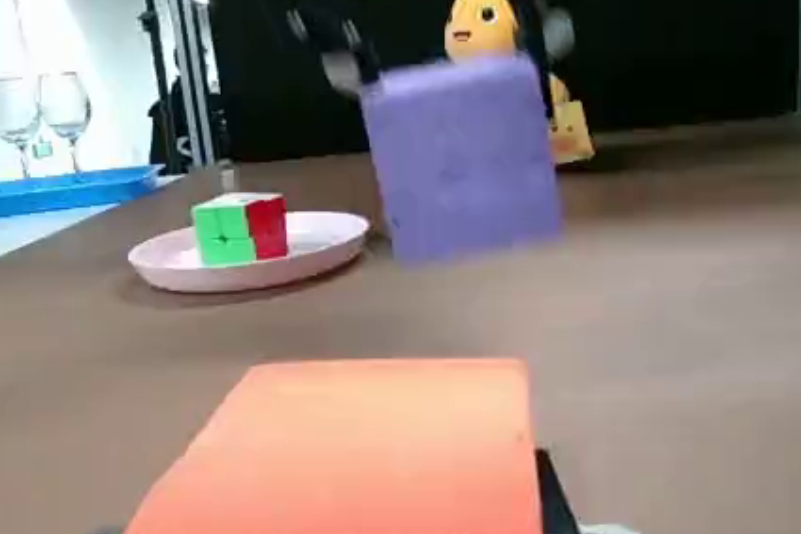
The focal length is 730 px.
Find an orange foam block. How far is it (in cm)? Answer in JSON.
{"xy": [343, 527], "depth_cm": 9.5}
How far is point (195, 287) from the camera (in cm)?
49.3
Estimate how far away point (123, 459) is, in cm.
28.0
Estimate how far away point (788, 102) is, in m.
1.377
